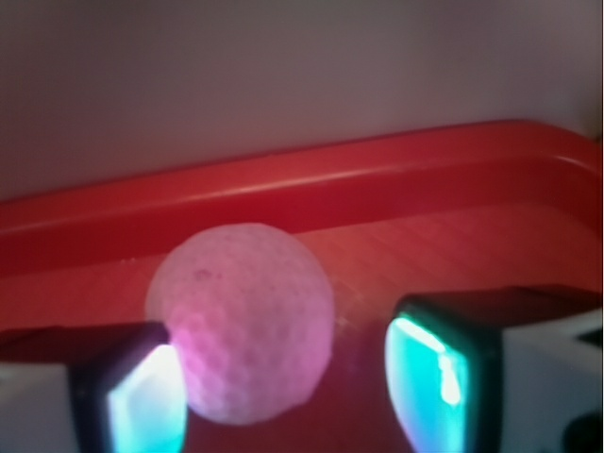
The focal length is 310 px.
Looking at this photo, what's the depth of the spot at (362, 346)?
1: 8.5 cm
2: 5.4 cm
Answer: 1
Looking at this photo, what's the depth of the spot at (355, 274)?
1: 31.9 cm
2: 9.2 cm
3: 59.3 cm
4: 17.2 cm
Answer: 2
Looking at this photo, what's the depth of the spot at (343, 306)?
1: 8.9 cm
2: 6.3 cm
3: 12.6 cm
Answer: 1
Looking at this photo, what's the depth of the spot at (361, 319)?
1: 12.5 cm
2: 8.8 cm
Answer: 2
